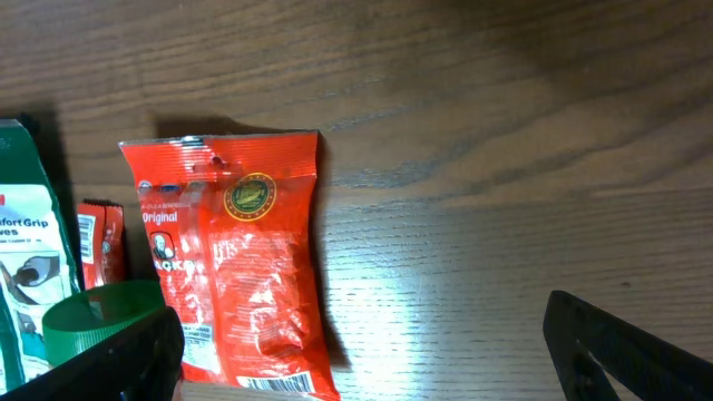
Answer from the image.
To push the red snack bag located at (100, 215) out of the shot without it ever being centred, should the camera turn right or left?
Right.
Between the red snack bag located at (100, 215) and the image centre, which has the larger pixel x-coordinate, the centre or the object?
The centre.
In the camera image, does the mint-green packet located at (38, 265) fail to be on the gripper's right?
Yes.
